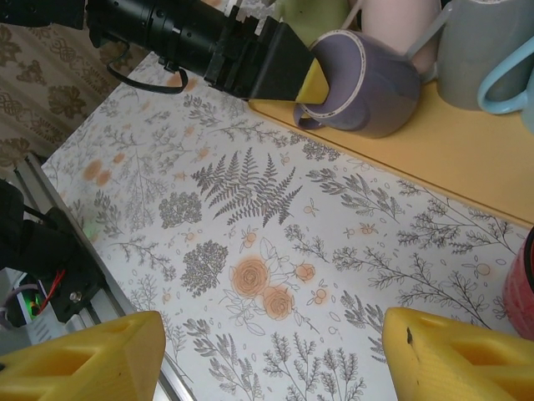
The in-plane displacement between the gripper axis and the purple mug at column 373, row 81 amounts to nine centimetres to the right and five centimetres up.
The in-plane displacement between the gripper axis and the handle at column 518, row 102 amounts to twenty-two centimetres to the right and three centimetres up.
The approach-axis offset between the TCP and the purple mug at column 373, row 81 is twenty-one centimetres.
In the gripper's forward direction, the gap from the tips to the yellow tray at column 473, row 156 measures twenty-one centimetres.
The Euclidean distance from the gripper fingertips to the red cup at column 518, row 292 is seventeen centimetres.
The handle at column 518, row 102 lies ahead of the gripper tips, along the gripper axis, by twenty-two centimetres.
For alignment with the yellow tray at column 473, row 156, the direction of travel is right.
